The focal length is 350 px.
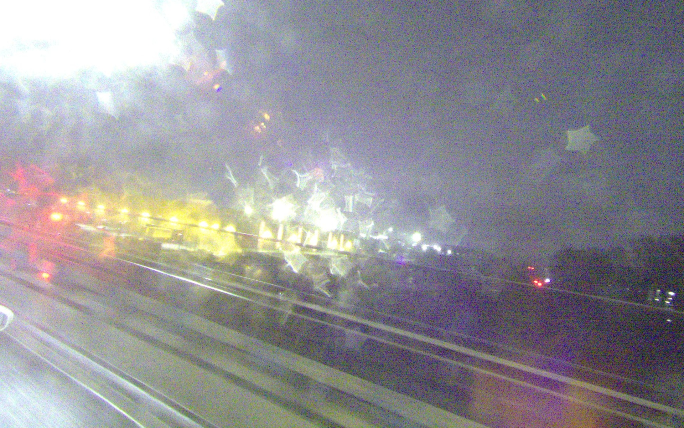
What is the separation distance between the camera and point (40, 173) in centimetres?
860

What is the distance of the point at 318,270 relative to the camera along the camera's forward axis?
6.21m

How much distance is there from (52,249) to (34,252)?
55 centimetres

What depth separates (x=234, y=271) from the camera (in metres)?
7.23

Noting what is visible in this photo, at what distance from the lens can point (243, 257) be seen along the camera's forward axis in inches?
278

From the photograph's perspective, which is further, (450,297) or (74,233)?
(74,233)

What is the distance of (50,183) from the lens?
28.3ft

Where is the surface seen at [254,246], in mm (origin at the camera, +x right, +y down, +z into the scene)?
(-1776, 442, 7007)

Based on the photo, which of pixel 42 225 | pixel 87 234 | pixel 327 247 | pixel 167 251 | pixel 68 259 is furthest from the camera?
pixel 87 234

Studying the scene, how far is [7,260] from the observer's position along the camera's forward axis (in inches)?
248

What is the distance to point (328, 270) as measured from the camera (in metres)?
6.07

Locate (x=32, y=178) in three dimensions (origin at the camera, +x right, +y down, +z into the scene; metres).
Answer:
(-7.60, -1.06, 8.58)

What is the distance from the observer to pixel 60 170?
883 centimetres

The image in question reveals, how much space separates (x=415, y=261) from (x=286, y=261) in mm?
2549

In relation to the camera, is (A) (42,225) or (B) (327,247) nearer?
(B) (327,247)

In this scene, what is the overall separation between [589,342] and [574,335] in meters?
3.50

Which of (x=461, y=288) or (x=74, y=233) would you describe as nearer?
(x=461, y=288)

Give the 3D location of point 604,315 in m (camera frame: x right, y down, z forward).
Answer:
(3.12, 1.06, 4.21)

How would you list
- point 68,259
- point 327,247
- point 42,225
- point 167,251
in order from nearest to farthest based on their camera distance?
1. point 68,259
2. point 327,247
3. point 167,251
4. point 42,225

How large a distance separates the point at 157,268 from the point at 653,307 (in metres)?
8.54

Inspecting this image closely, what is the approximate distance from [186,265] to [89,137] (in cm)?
620

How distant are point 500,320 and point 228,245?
211ft

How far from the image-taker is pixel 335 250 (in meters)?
6.02
